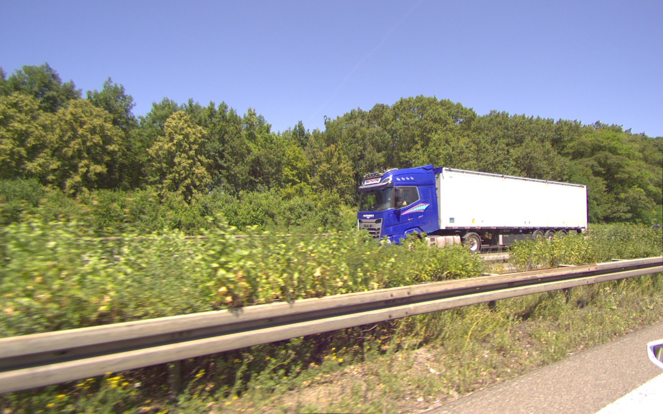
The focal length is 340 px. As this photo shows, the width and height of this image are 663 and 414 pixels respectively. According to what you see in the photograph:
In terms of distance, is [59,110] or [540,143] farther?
[540,143]

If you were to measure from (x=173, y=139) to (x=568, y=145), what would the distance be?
223 ft

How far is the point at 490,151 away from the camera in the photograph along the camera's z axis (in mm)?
51625

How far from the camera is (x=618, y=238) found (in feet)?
24.7

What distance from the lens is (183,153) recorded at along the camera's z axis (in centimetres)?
3483

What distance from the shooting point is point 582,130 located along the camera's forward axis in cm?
6802

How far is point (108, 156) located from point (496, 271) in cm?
3668

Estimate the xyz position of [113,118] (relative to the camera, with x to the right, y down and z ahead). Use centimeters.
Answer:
(-2235, -889, 3447)

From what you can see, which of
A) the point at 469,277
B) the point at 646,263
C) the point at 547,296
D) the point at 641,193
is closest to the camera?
the point at 469,277

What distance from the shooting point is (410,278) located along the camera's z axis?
3939 millimetres

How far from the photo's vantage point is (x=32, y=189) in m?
19.1

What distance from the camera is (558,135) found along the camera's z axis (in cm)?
6604

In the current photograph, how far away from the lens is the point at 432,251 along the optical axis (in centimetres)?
493

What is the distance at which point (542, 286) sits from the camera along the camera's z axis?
189 inches

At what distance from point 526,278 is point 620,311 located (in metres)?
1.89

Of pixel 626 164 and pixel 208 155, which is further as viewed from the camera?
pixel 626 164

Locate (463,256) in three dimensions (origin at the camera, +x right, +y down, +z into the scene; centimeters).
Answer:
(182, 64, 478)

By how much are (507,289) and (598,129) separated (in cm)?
7785

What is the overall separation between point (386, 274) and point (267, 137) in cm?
4145

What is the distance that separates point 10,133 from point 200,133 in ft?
50.8

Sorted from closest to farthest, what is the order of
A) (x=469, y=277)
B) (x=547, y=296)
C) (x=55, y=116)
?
1. (x=469, y=277)
2. (x=547, y=296)
3. (x=55, y=116)

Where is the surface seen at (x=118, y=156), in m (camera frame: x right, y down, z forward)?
(-21.59, -5.14, 34.02)

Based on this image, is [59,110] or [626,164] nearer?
[59,110]
